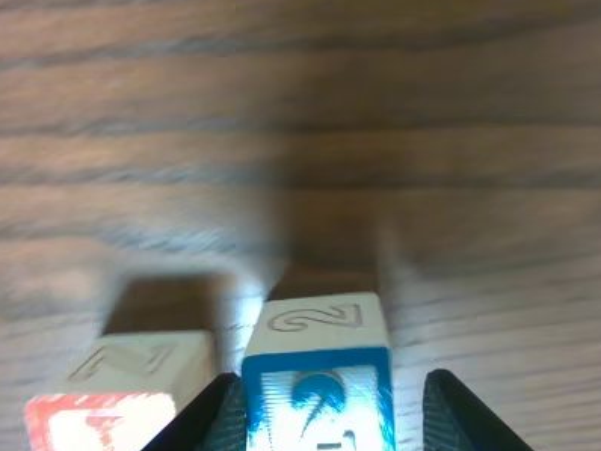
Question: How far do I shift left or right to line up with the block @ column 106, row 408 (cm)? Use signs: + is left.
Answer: 4.4

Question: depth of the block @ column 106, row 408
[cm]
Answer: 9.8

